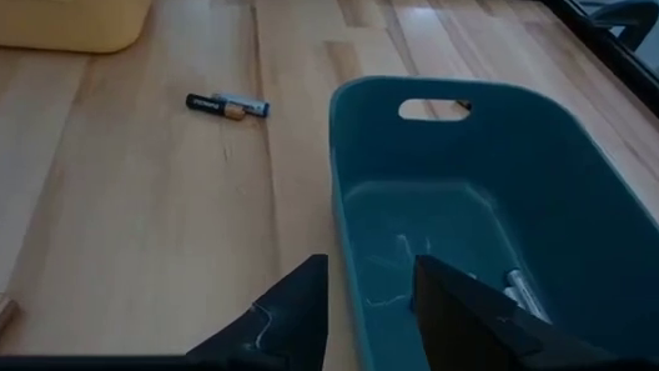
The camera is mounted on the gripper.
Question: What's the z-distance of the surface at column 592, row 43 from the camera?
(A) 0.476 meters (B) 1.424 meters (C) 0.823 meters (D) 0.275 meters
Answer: (A)

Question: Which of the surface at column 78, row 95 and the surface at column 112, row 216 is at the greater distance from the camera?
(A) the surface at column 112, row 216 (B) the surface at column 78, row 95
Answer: (B)

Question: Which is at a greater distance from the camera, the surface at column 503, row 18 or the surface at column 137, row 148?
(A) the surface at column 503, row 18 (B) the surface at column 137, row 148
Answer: (A)

